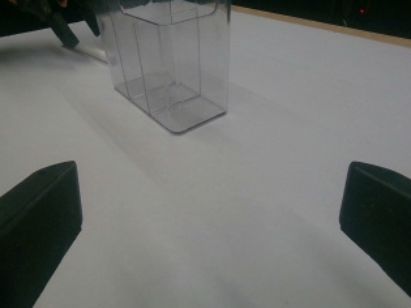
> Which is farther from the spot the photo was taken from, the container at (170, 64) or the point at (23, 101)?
the point at (23, 101)
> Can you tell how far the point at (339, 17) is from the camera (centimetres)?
about 188.1 cm
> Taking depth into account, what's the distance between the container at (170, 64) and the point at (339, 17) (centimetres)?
about 206.5 cm
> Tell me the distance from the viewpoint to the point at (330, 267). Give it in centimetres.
about 14.5 cm
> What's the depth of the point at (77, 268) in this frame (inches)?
about 5.6 in
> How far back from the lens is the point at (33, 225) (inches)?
about 2.4 in
